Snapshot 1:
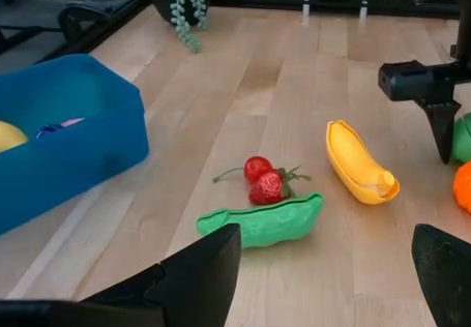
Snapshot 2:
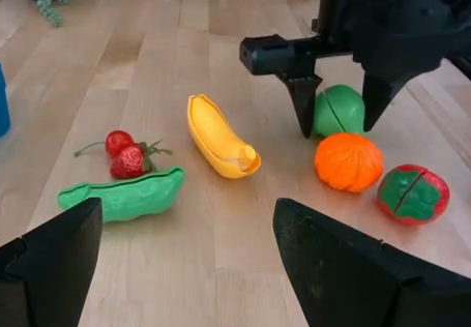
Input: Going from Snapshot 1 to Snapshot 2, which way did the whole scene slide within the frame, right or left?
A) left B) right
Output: A
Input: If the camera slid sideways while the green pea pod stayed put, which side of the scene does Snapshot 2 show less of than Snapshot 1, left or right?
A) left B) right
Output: A
